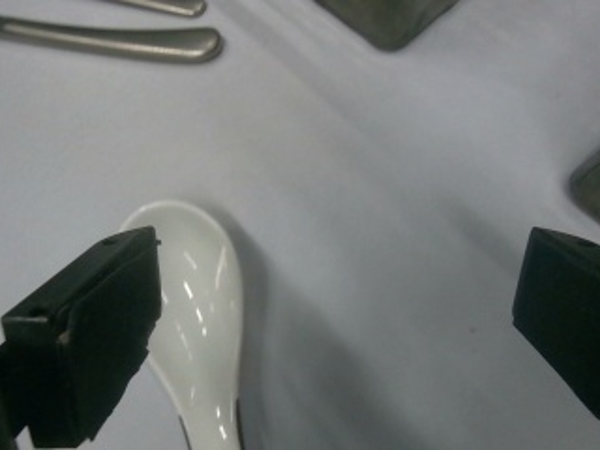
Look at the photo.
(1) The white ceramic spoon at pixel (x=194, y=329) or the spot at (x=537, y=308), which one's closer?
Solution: The spot at (x=537, y=308).
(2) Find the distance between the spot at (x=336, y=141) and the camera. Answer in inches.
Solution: 6.5 in.
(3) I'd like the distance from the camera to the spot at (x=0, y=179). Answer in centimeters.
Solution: 17.1 cm.
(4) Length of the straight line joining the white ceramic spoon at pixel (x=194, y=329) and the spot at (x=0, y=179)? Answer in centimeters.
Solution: 11.0 cm.
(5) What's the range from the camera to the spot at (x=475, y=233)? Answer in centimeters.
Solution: 14.7 cm.
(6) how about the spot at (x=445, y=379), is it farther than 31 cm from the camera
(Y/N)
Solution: N.
